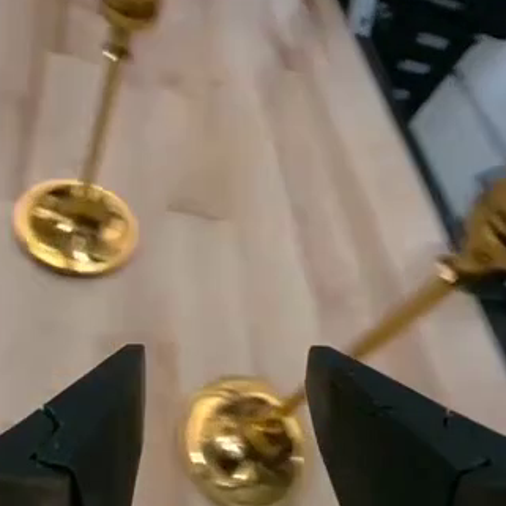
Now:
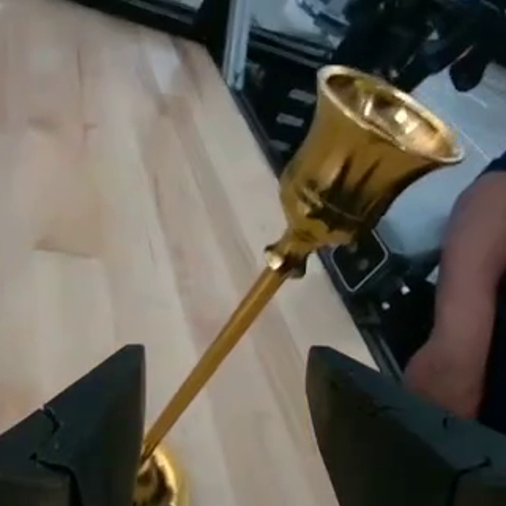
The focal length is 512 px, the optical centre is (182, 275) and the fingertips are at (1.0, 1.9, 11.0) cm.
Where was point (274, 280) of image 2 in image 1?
[442, 289]
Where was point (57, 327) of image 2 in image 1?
[193, 289]
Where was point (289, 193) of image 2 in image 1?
[478, 218]
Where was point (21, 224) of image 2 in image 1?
[156, 185]
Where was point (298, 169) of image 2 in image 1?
[490, 199]
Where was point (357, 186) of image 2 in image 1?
out of view
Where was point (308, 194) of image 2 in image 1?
[496, 223]
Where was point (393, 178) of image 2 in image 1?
out of view
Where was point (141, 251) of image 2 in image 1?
[267, 214]
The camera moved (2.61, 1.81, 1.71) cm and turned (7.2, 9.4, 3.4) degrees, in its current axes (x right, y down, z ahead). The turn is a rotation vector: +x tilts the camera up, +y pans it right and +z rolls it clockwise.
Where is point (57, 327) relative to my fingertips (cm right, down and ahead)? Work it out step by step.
Match in image 1: (193, 289)
Lens distortion: small
Without the rotation = (193, 289) rotated by (-7.2, -9.4, -3.4) degrees = (111, 356)
Parallax in x = 111 - 57 = 54 px
Pixels from centre = 111 - 182 = -71 px
Depth = (focal length * move right - pixels from centre * move ahead) / parallax = (512 * 2.61 - (-71) * 1.71) / 54 = (1336.32 - (-121.41)) / 54 = 1457.73 / 54 = 27.0 cm
Right of the camera = (x - centre x) * depth / focal length = (57 - 182) * 27.0 / 512 = -6.6 cm
Down from the camera = (y - centre y) * depth / focal length = (327 - 275) * 27.0 / 512 = 2.7 cm
Offset = (right, down, depth) - fingertips = (-6.6, 2.7, 27.0) - (1.0, 1.9, 11.0) = (-7.6, 0.8, 16.0) cm
Would closing now pinch that exact spot? no
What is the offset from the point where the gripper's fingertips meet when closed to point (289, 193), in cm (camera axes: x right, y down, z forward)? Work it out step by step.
Match in image 1: (478, 218)
Lens distortion: small
Without the rotation = (478, 218) rotated by (-7.2, -9.4, -3.4) degrees = (371, 271)
Parallax in x = 371 - 289 = 82 px
Pixels from centre = 371 - 182 = 189 px
Depth = (focal length * move right - pixels from centre * move ahead) / parallax = (512 * 2.61 - 189 * 1.71) / 82 = (1336.32 - 323.19) / 82 = 1013.13 / 82 = 12.4 cm
Right of the camera = (x - centre x) * depth / focal length = (289 - 182) * 12.4 / 512 = 2.6 cm
Down from the camera = (y - centre y) * depth / focal length = (193 - 275) * 12.4 / 512 = -2.0 cm
Offset = (right, down, depth) - fingertips = (2.6, -2.0, 12.4) - (1.0, 1.9, 11.0) = (1.6, -3.9, 1.4) cm
Would closing now pinch that exact spot? no
